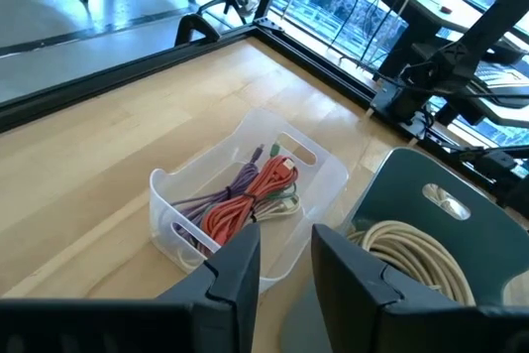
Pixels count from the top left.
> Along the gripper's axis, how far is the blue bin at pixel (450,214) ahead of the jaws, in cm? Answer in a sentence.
The fingertips would come level with the blue bin at pixel (450,214) after a forward move of 25.2 cm.
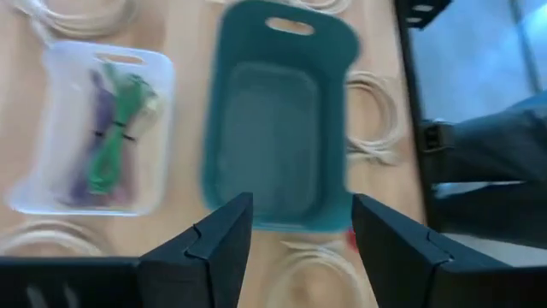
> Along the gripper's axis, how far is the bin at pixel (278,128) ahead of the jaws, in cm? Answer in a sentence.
The fingertips would come level with the bin at pixel (278,128) after a forward move of 32.1 cm.
